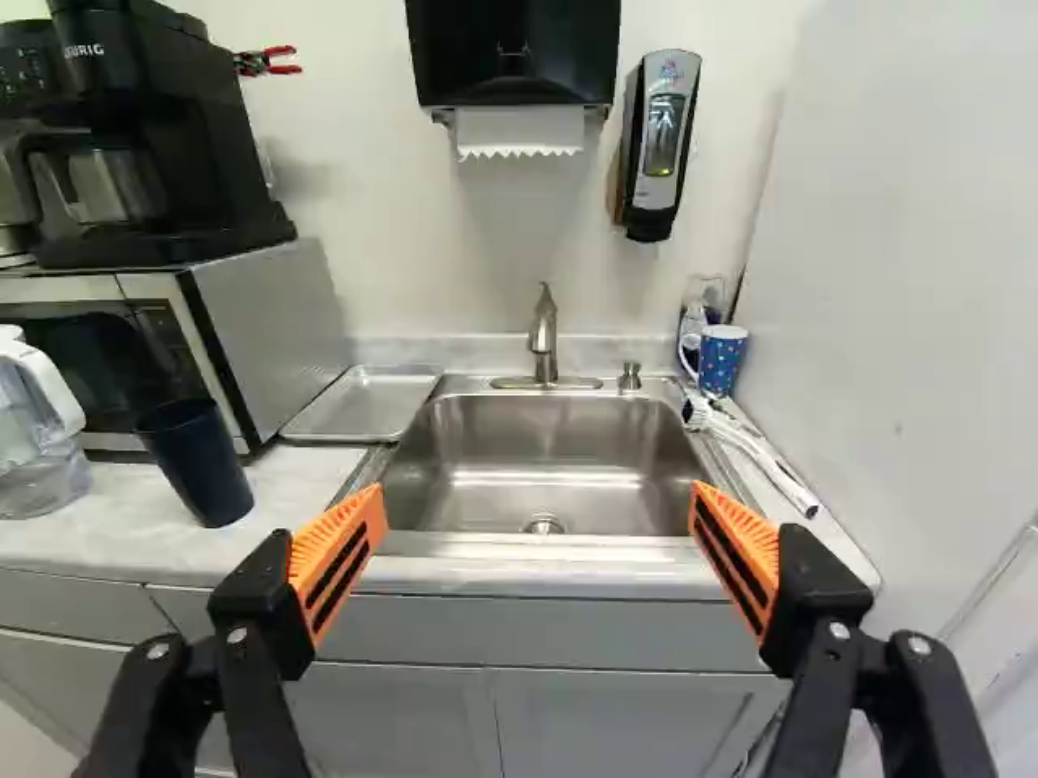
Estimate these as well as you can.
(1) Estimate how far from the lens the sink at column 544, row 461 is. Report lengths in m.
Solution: 0.914 meters
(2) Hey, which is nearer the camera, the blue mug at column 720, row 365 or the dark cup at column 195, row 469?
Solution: The dark cup
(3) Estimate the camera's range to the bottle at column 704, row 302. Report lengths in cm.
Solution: 85.2 centimeters
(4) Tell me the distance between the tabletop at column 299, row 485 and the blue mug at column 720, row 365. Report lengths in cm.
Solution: 79.8 centimeters
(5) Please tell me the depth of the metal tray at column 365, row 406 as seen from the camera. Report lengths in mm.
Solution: 816 millimeters
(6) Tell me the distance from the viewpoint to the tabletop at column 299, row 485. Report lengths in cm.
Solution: 59.9 centimeters
